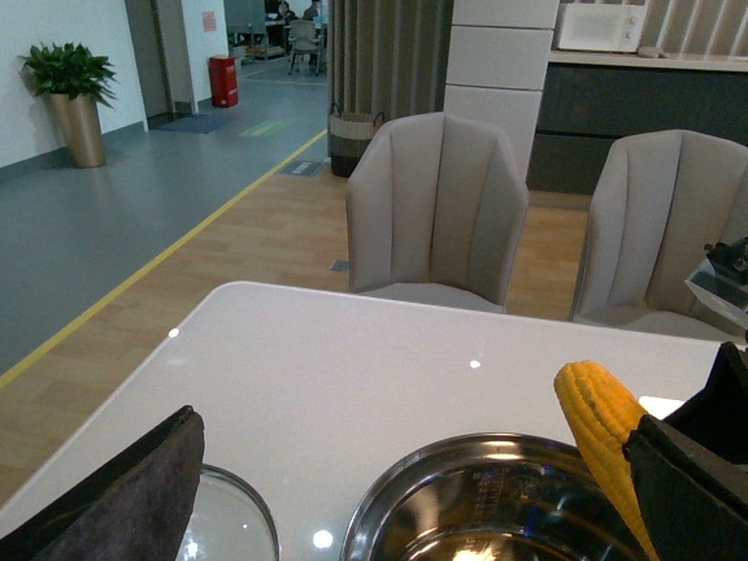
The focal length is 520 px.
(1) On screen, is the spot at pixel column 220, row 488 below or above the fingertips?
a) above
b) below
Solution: b)
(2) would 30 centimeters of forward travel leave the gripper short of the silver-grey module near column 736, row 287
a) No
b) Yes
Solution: a)
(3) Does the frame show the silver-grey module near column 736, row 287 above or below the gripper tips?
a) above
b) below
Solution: a)
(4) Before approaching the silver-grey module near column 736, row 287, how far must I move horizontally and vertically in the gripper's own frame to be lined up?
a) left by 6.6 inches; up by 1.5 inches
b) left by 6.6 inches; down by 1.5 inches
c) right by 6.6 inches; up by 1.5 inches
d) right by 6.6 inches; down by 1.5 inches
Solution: d)
